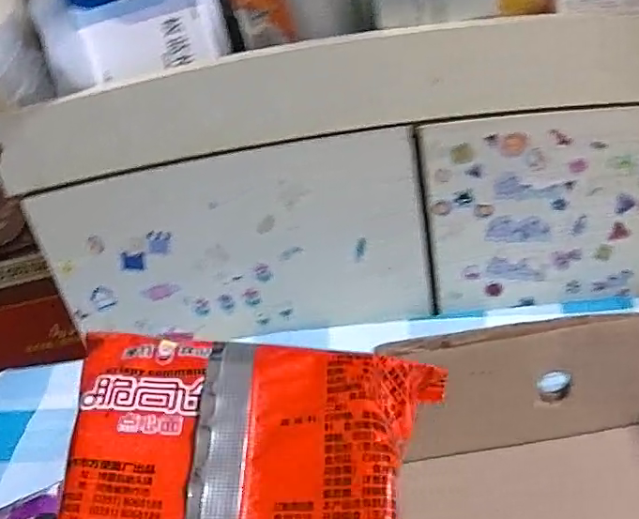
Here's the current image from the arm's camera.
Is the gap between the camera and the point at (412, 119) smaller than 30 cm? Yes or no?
no
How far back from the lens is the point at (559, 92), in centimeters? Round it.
40 cm
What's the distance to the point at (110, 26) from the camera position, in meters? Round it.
0.41 m
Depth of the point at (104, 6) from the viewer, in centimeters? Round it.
40 cm
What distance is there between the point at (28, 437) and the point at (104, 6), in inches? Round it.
12 in
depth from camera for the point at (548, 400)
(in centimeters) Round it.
35 cm
